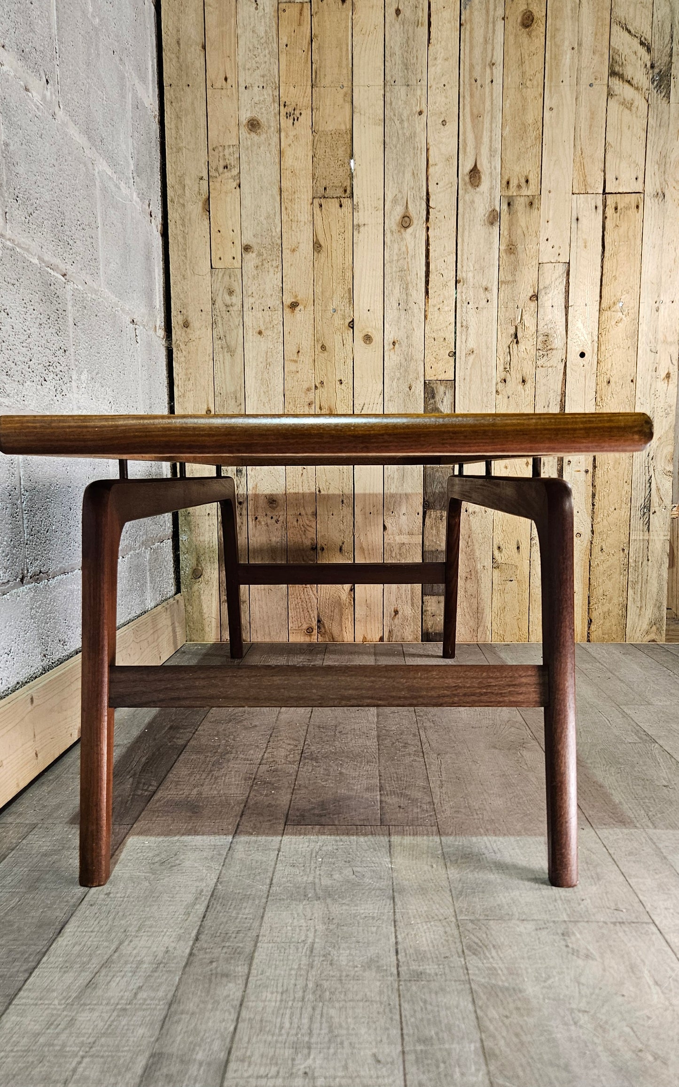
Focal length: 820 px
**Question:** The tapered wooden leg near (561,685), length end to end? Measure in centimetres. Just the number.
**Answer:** 39.0

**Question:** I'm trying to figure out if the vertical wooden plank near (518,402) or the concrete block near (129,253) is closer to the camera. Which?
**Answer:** concrete block

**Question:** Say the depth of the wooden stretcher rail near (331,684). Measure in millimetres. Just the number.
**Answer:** 797

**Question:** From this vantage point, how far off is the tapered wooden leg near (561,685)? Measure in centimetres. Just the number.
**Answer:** 78.5

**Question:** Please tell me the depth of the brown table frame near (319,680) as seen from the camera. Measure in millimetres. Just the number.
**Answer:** 798

